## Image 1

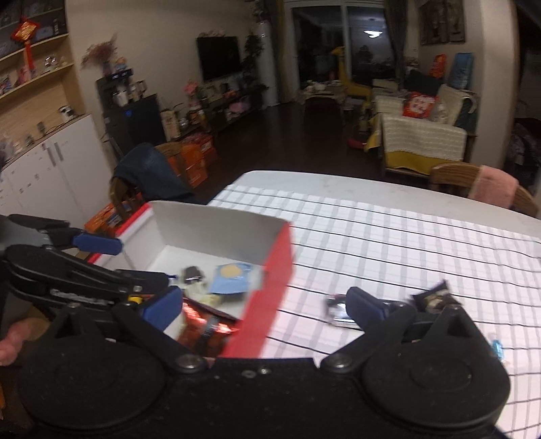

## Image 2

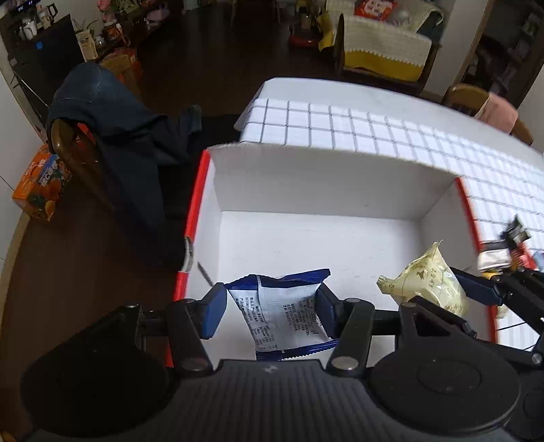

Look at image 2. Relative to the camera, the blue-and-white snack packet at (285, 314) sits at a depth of 15.4 cm.
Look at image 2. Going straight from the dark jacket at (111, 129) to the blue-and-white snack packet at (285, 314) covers 63.2 cm.
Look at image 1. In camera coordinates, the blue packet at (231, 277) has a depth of 38.4 cm.
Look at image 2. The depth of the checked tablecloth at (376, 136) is 41.7 cm.
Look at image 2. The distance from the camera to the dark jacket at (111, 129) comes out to 53.0 cm.
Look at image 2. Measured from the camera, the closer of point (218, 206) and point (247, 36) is point (218, 206).
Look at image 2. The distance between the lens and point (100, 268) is 102.1 cm.
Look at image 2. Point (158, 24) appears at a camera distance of 236.8 cm.
